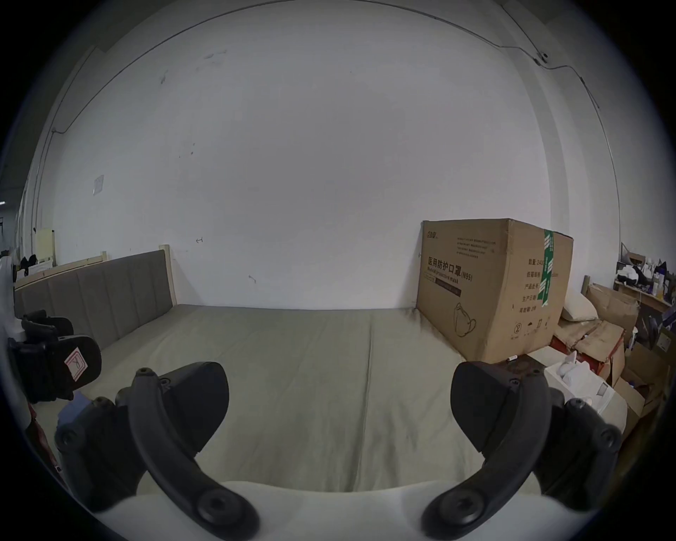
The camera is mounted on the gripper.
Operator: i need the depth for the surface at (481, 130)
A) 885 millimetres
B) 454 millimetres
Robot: A
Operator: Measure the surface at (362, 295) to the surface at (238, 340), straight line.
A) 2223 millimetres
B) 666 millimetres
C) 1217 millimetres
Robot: B
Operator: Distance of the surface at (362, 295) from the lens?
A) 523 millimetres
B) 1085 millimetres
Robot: B
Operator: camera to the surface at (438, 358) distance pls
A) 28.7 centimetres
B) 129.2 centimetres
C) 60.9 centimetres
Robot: C
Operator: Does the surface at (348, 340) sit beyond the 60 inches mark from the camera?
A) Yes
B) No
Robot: B
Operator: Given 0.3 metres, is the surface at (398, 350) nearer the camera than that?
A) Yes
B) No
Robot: B
